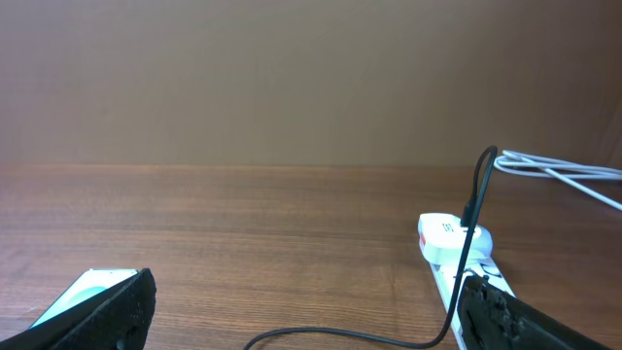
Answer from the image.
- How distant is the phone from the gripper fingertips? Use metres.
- 0.358 m in a straight line.
